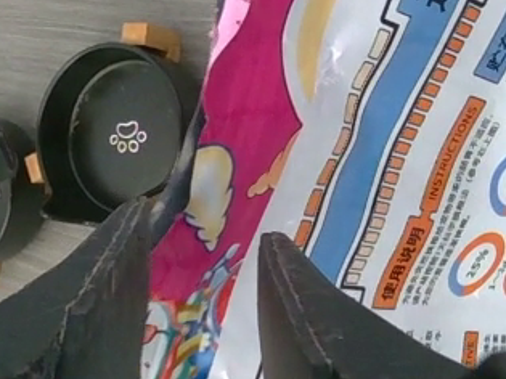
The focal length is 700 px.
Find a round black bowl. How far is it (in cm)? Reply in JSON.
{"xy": [121, 97], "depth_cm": 50.8}
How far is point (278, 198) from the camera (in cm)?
16.7
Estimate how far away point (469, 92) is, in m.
0.195
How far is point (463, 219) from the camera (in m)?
0.214
